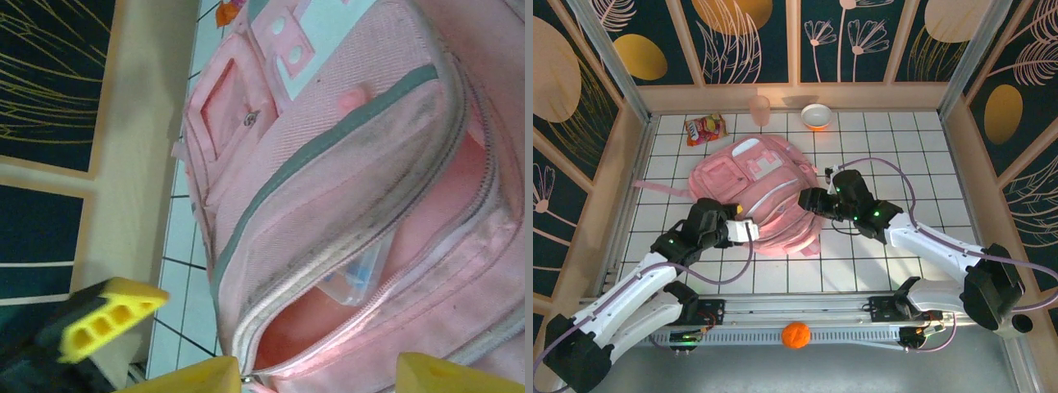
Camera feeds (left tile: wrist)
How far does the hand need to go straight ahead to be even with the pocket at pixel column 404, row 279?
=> 8.3 cm
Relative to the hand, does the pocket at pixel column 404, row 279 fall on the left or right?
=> right
